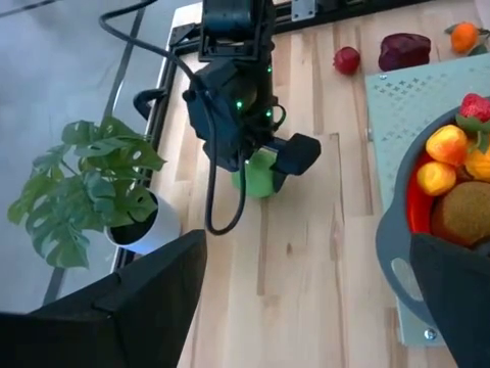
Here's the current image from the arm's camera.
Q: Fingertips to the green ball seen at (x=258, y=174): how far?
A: 384 millimeters
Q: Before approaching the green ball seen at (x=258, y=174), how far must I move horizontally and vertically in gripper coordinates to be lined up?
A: left 42 millimeters / down 94 millimeters
